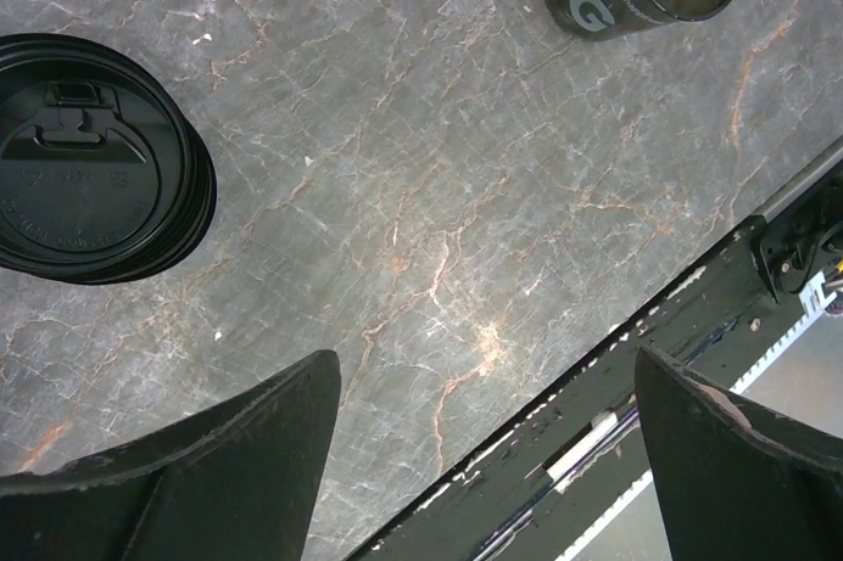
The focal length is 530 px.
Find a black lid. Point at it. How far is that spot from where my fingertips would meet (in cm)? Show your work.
Where the fingertips would meet: at (485, 359), depth ≈ 14.9 cm
Black lid: at (90, 173), depth ≈ 21.2 cm
Forward = object depth - fingertip depth = 21.2 - 14.9 = 6.3 cm
Right of the fingertips ≈ -16.1 cm
Down from the fingertips ≈ -6.8 cm
Straight-line distance = √(forward² + right² + down²) = √(6.3² + (-16.1)² + (-6.8)²) = 18.6 cm
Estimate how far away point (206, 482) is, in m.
0.079
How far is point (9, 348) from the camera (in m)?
0.245
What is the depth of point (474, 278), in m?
0.343
